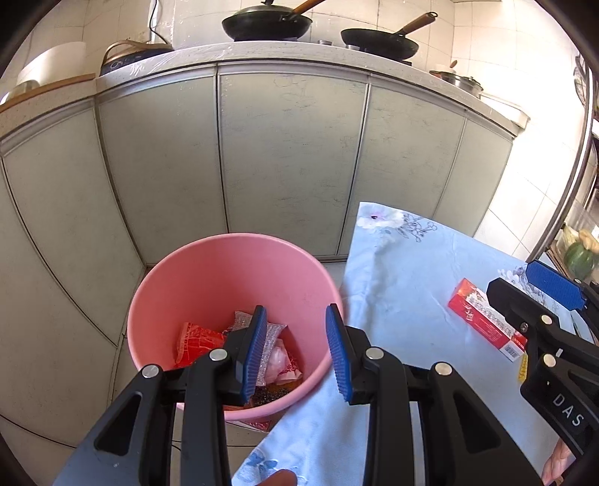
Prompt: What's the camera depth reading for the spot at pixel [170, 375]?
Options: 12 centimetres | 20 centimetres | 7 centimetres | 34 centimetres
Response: 7 centimetres

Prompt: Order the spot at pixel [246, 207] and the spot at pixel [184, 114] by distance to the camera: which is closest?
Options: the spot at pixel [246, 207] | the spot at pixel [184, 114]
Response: the spot at pixel [184, 114]

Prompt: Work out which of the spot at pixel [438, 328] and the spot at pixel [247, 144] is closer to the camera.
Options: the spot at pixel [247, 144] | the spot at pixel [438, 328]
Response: the spot at pixel [438, 328]

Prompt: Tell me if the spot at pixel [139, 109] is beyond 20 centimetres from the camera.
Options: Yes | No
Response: Yes

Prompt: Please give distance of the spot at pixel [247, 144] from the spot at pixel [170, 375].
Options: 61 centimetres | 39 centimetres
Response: 61 centimetres

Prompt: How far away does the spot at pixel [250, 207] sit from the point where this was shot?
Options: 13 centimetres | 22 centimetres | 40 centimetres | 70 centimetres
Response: 70 centimetres

